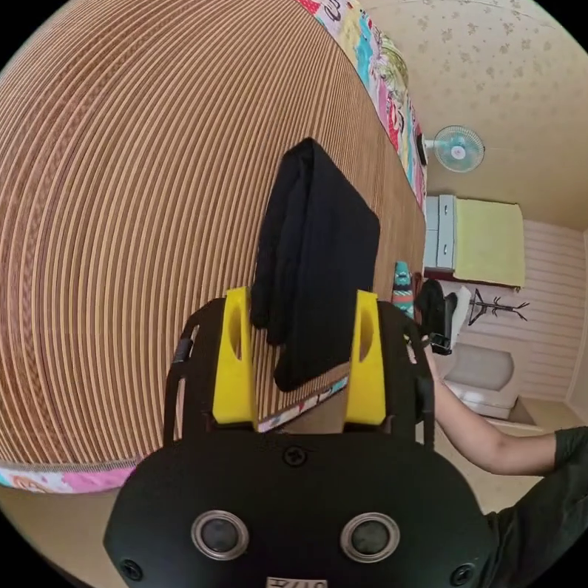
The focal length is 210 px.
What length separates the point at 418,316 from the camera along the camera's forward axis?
2.213ft

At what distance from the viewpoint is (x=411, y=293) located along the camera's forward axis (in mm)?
667

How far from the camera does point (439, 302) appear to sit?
63.0cm

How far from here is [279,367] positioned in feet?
0.94

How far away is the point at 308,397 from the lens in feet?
1.22

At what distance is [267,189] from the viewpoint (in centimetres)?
23.9

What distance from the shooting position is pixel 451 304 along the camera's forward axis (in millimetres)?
680

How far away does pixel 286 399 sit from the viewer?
321 millimetres
